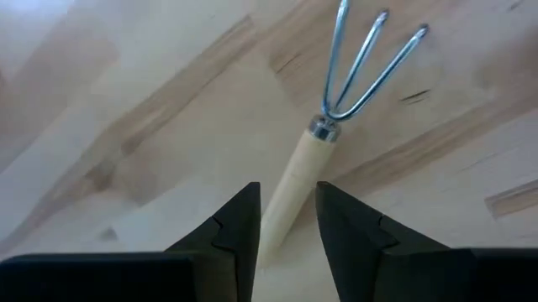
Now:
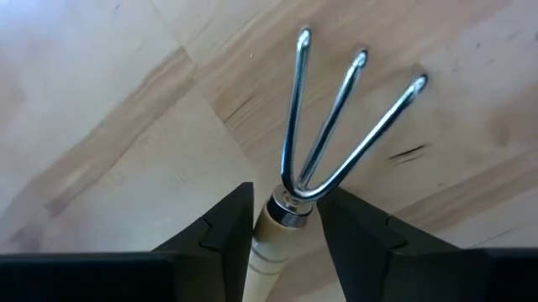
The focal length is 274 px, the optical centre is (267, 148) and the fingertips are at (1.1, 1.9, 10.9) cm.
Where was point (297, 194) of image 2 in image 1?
[332, 116]
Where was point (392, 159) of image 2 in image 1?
[403, 101]
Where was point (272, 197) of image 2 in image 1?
[313, 121]
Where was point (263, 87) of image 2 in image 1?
[309, 45]
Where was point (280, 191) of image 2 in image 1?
[318, 118]
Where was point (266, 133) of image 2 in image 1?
[308, 82]
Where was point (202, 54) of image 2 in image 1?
[263, 20]
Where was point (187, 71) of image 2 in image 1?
[250, 34]
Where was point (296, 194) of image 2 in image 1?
[331, 116]
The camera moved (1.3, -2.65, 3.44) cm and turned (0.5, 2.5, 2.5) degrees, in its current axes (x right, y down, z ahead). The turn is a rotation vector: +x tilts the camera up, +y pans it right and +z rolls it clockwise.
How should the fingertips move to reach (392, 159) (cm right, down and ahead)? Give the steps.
Match in image 1: (403, 101)
Lens distortion: small
Without the rotation = (403, 101) rotated by (-0.5, -2.5, -2.5) degrees = (386, 99)
Shift in y = 99 − 159 = -60 px
Pixels from centre = 99 − 148 = -49 px
Depth = (focal length × move down − pixels from centre × move ahead) ÷ shift = (274 × (-2.65) − (-49) × 3.44) ÷ (-60) = (-726.1 − (-168.56)) ÷ (-60) = -557.54 ÷ (-60) = 9.3 cm
Right of the camera = (x − centre x) × depth ÷ focal length = (392 − 267) × 9.3 ÷ 274 = 4.2 cm
Down from the camera = (y − centre y) × depth ÷ focal length = (159 − 148) × 9.3 ÷ 274 = 0.4 cm
Offset = (right, down, depth) − fingertips = (4.2, 0.4, 9.3) − (1.1, 1.9, 10.9) = (3.1, -1.5, -1.6) cm
Between the fingers? no
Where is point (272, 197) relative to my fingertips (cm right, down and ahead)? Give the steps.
Match in image 1: (313, 121)
Lens distortion: small
Without the rotation = (313, 121) rotated by (-0.5, -2.5, -2.5) degrees = (300, 122)
Shift in y = 122 − 197 = -75 px
Pixels from centre = 122 − 148 = -26 px
Depth = (focal length × move down − pixels from centre × move ahead) ÷ shift = (274 × (-2.65) − (-26) × 3.44) ÷ (-75) = (-726.1 − (-89.44)) ÷ (-75) = -636.66 ÷ (-75) = 8.5 cm
Right of the camera = (x − centre x) × depth ÷ focal length = (272 − 267) × 8.5 ÷ 274 = 0.2 cm
Down from the camera = (y − centre y) × depth ÷ focal length = (197 − 148) × 8.5 ÷ 274 = 1.5 cm
Offset = (right, down, depth) − fingertips = (0.2, 1.5, 8.5) − (1.1, 1.9, 10.9) = (-0.9, -0.4, -2.4) cm
Between the fingers? maybe
